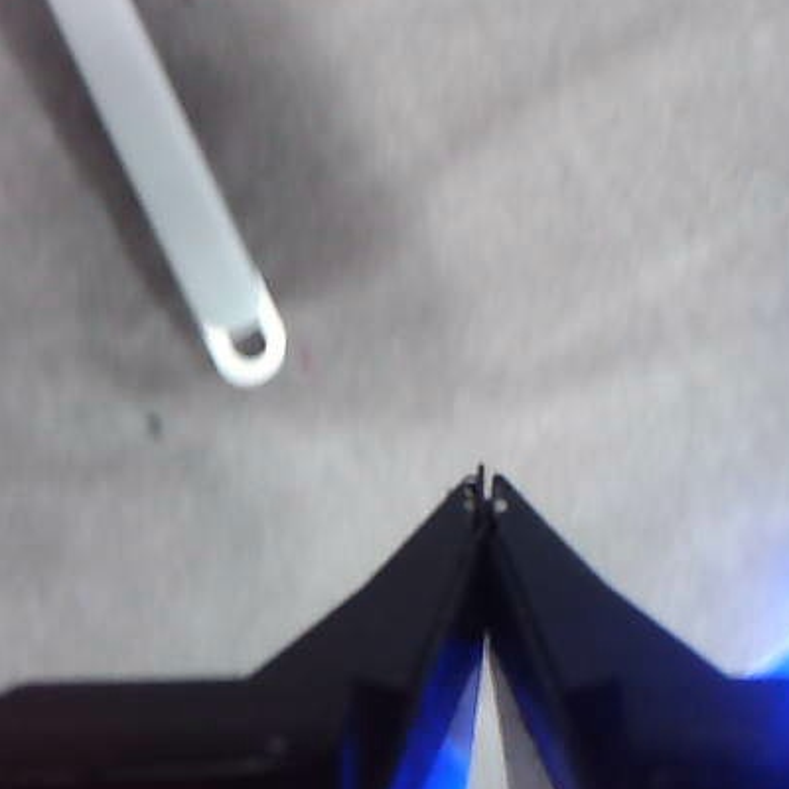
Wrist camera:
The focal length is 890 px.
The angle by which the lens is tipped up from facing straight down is 5°.
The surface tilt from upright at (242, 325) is 74°.
